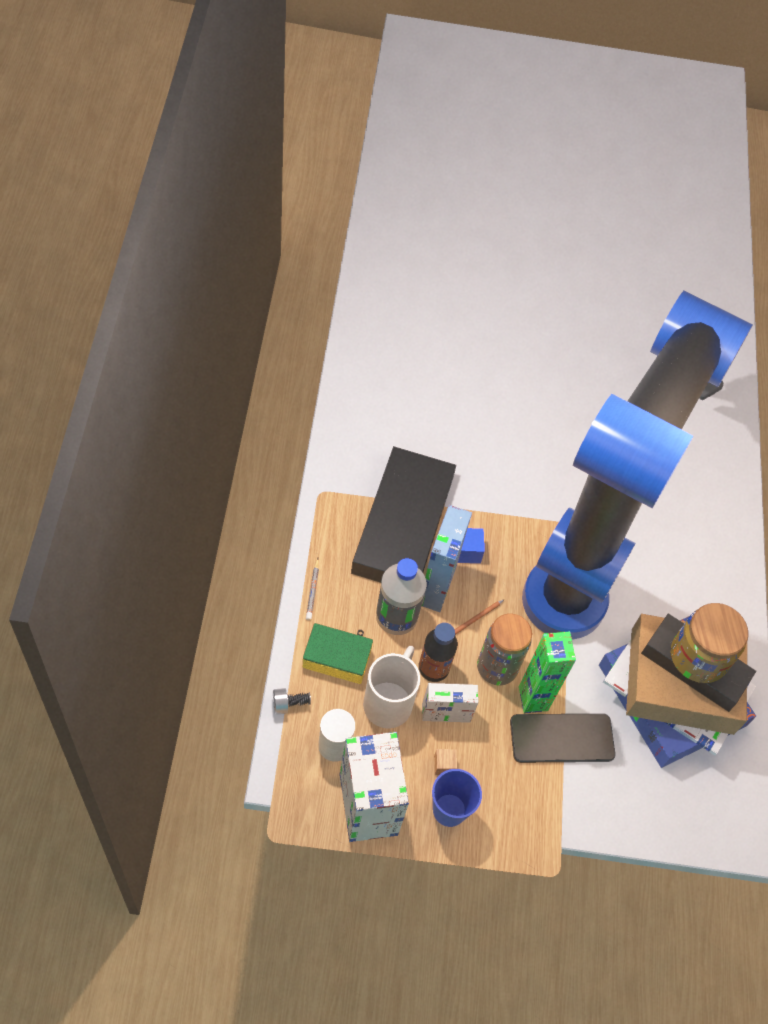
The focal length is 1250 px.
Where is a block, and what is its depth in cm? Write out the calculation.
Position in the image: (472, 546)
Opposite edges: (469, 562), (478, 529)
Apparent size = √((478 − 469)² + (562 − 529)²) = 34 px
Actual size ≈ 5.5 cm
Depth = focal length × actual size / apparent size = 1250 × 5.5 / 34 = 202.2 cm
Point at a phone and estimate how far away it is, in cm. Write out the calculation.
Position in the image: (562, 738)
Opposite edges: (512, 738), (612, 737)
Apparent size = √((612 − 512)² + (738 − 737)²) = 100 px
Actual size ≈ 15.3 cm
Depth = focal length × actual size / apparent size = 1250 × 15.3 / 100 = 191.2 cm
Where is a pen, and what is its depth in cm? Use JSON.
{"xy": [478, 616], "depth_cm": 196.6}
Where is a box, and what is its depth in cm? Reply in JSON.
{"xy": [403, 513], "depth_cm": 200.8}
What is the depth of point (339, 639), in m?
1.891
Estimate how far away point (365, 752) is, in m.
1.684
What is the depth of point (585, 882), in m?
2.609
